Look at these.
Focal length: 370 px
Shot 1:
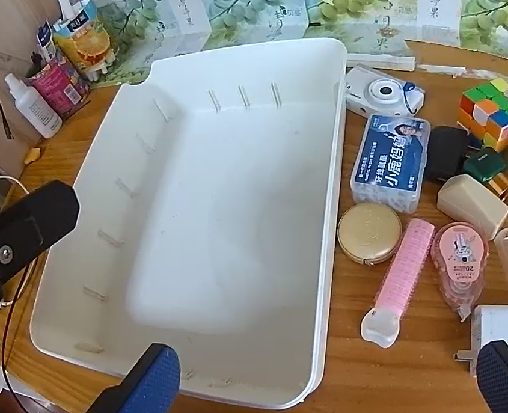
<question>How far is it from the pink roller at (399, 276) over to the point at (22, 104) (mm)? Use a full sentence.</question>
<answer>The vector from the pink roller at (399, 276) to the point at (22, 104) has a length of 564 millimetres.</answer>
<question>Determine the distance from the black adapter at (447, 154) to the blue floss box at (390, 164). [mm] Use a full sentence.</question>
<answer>The Euclidean distance from the black adapter at (447, 154) to the blue floss box at (390, 164) measures 58 millimetres.</answer>
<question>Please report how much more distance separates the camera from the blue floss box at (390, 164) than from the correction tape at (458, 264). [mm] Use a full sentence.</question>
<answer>In this image, the blue floss box at (390, 164) is behind the correction tape at (458, 264) by roughly 42 millimetres.</answer>
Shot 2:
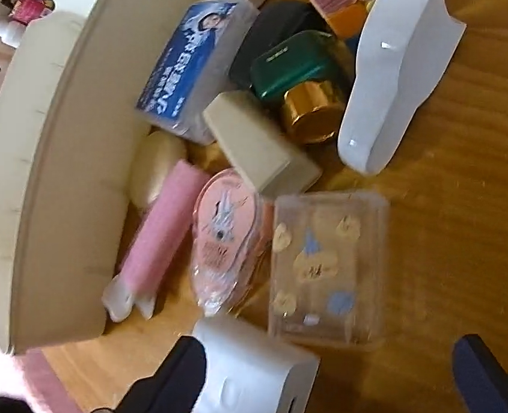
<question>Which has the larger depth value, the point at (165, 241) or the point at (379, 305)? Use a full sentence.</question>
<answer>Looking at the point at (165, 241) and the point at (379, 305), the one further back is the point at (165, 241).</answer>
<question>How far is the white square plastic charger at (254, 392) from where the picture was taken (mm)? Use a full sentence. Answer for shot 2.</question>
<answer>The distance between the camera and the white square plastic charger at (254, 392) comes out to 144 millimetres.</answer>
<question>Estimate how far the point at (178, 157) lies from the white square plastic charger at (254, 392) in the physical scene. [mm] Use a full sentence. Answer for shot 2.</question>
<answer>The real-world distance between the white square plastic charger at (254, 392) and the point at (178, 157) is approximately 142 millimetres.</answer>
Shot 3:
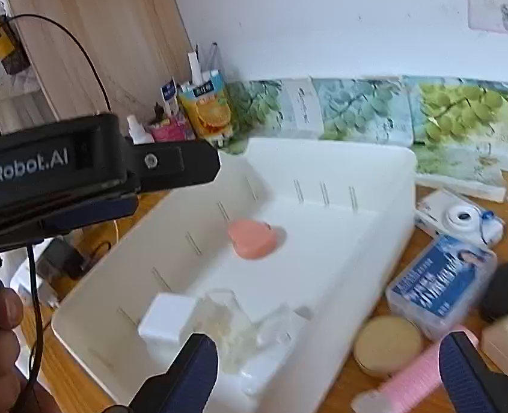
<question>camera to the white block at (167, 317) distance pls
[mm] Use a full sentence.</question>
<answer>The white block at (167, 317) has a depth from the camera of 333 millimetres.</answer>
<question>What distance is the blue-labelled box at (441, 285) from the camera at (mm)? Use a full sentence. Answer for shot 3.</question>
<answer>Along the camera's viewing axis, the blue-labelled box at (441, 285) is 253 millimetres out.</answer>
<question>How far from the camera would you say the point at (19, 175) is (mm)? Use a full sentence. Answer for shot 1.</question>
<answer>Looking through the camera, the point at (19, 175) is about 529 millimetres away.</answer>
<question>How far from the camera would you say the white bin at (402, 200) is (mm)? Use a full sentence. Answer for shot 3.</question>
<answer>The estimated depth of the white bin at (402, 200) from the camera is 295 millimetres.</answer>
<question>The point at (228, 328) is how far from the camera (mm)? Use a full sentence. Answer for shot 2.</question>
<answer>The distance between the lens and the point at (228, 328) is 165 millimetres.</answer>
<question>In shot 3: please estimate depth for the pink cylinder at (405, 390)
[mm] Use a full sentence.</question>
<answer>The camera is separated from the pink cylinder at (405, 390) by 209 millimetres.</answer>
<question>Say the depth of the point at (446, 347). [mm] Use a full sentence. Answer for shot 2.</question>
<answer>The range from the camera to the point at (446, 347) is 129 millimetres.</answer>
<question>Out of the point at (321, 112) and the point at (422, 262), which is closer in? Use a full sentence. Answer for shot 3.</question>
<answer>In the depth comparison of the point at (321, 112) and the point at (422, 262), the closer one is the point at (422, 262).</answer>
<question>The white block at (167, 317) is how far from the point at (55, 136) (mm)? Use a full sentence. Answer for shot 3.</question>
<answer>The 3D distance between the point at (55, 136) and the white block at (167, 317) comes to 276 millimetres.</answer>
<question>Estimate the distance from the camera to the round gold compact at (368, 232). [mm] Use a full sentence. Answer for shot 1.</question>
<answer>In camera coordinates, the round gold compact at (368, 232) has a depth of 293 millimetres.</answer>
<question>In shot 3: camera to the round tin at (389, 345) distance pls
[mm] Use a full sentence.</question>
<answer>By my estimate, the round tin at (389, 345) is 250 millimetres from the camera.</answer>
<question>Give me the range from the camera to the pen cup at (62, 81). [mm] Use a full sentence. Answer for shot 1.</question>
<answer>The picture puts the pen cup at (62, 81) at a depth of 515 millimetres.</answer>
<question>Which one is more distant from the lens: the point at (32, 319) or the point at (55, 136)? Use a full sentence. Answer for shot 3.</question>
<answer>Ranking the point at (32, 319) and the point at (55, 136) by depth, the farther comes out as the point at (32, 319).</answer>
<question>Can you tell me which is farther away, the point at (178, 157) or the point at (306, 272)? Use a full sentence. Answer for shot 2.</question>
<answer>Measured from the camera, the farther of the point at (178, 157) and the point at (306, 272) is the point at (178, 157).</answer>
